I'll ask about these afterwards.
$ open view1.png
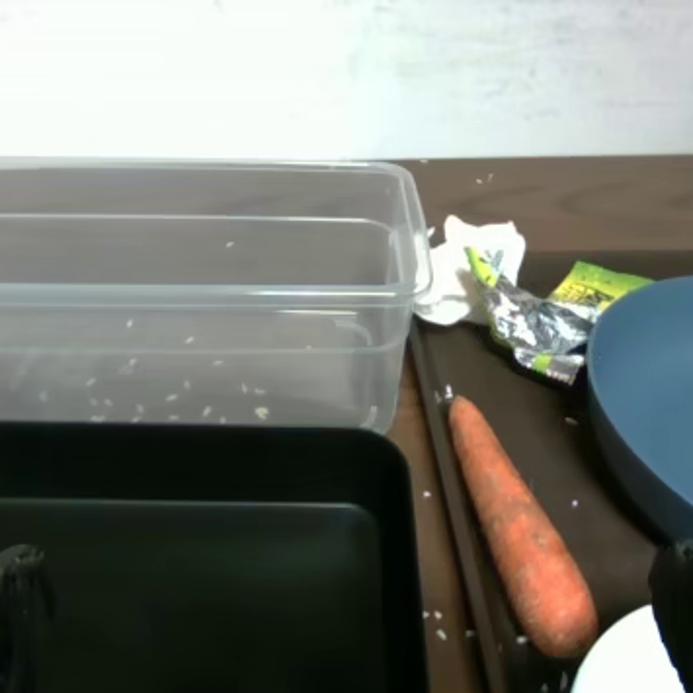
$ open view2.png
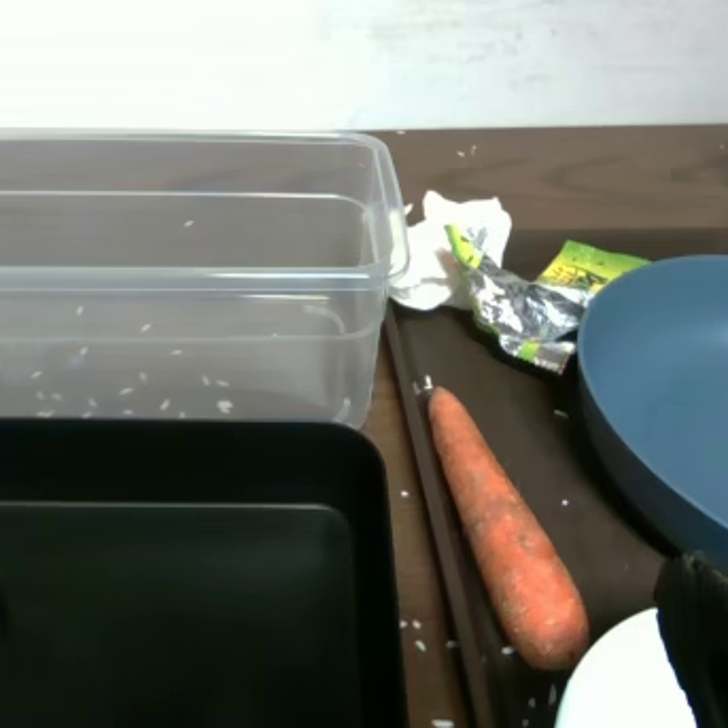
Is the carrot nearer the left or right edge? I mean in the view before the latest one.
right
